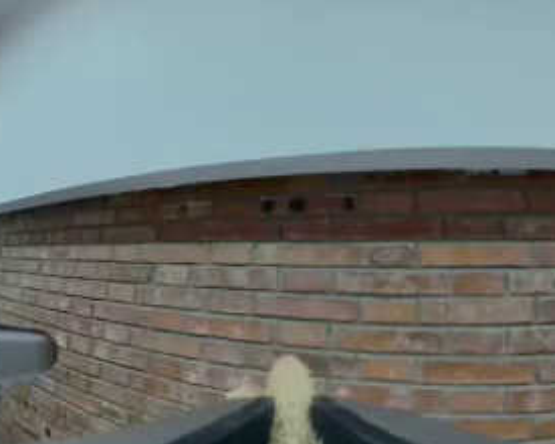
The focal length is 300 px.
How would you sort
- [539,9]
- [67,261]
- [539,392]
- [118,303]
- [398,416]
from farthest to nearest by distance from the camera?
[67,261], [118,303], [539,9], [539,392], [398,416]

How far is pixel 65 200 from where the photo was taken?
919 mm

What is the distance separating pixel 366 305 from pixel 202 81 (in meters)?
0.644

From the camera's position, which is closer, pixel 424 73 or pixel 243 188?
pixel 424 73

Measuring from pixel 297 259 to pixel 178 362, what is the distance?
1.299 ft

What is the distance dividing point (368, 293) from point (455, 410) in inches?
11.70

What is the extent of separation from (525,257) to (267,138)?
0.582 m

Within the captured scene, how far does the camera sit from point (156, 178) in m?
0.724

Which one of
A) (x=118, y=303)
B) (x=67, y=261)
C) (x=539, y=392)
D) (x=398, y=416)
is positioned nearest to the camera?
(x=398, y=416)

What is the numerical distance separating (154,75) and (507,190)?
3.038 ft

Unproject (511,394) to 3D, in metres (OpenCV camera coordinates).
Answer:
(0.456, 0.332, 0.443)

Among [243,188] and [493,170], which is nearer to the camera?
[493,170]

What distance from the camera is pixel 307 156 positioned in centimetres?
57.9

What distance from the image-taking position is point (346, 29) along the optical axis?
61.7 cm

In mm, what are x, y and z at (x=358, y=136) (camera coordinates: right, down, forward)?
(148, -160, 545)

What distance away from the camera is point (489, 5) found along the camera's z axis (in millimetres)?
522

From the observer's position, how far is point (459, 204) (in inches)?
22.83

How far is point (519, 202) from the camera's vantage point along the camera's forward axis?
53.6 centimetres

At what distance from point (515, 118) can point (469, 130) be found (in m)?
0.097

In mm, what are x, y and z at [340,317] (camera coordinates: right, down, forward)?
(129, 199, 602)

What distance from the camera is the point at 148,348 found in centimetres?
73.6

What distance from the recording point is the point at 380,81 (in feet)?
1.832
